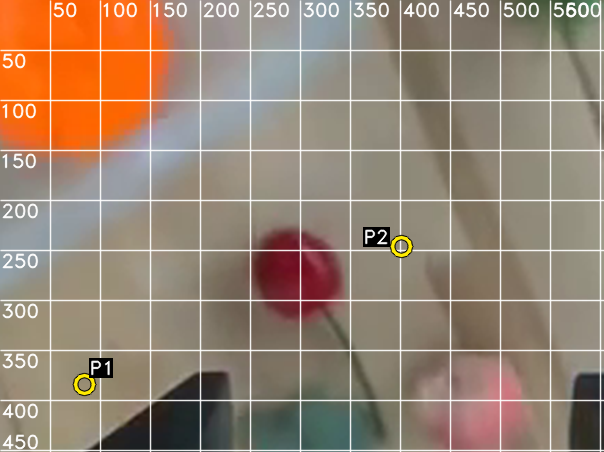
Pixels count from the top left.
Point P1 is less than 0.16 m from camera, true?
No.
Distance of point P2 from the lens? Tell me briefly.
Somewhere near 0.243 m.
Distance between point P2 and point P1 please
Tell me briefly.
Just about 0.094 m.
